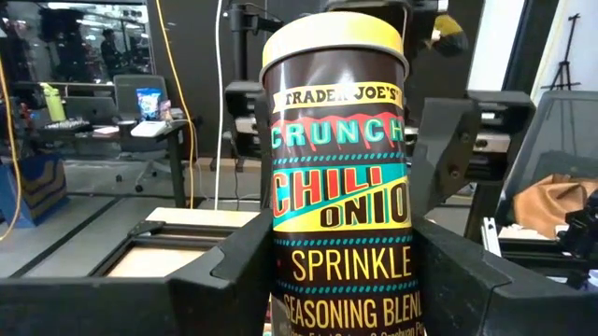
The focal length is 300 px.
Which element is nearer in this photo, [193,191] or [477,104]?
[477,104]

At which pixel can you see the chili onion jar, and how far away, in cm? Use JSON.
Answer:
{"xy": [338, 168], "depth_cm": 8.1}

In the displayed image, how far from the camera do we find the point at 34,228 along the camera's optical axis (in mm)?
2207

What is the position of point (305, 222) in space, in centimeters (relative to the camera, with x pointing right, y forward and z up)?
(0.1, 8.1, -1.4)

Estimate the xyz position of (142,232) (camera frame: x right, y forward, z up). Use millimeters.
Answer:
(-358, 676, -139)

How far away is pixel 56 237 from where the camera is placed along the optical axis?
2119 mm

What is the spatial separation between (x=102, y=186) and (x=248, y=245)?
3422 millimetres

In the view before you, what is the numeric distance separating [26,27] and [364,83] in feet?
13.00

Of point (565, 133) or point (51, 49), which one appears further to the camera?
point (51, 49)

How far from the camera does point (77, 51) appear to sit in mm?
2862

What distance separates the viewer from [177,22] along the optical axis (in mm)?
2150

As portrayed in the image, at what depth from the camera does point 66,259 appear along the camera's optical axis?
1.91 m

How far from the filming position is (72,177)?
298.2 centimetres

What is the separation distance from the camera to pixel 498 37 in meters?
2.70

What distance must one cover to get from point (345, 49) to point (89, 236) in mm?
2618

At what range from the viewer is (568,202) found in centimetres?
115.1

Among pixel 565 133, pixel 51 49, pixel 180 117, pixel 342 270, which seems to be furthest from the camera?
pixel 51 49

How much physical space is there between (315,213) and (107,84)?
3496 mm
